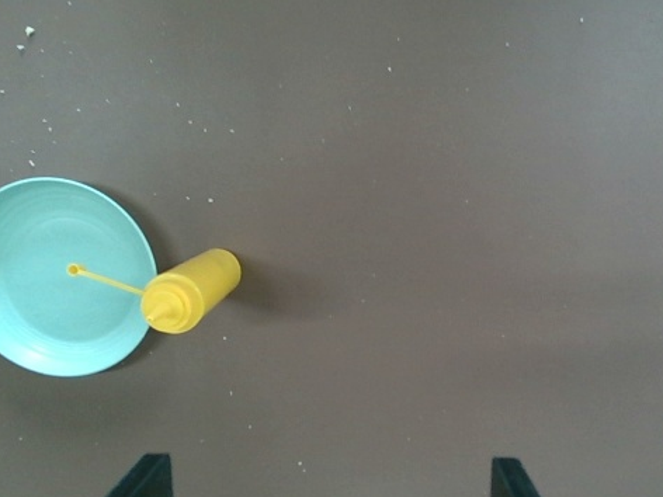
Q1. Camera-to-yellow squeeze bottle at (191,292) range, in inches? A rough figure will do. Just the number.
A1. 17

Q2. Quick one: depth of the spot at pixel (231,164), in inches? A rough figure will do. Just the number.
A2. 22

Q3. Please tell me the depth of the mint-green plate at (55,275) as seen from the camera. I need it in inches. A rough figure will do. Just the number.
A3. 22

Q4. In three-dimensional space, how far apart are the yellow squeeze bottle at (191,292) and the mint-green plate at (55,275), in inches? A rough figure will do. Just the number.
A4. 9

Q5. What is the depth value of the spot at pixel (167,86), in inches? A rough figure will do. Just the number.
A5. 21

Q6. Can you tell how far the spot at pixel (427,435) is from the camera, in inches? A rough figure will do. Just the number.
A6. 22

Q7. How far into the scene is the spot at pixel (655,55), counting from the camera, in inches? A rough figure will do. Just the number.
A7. 20

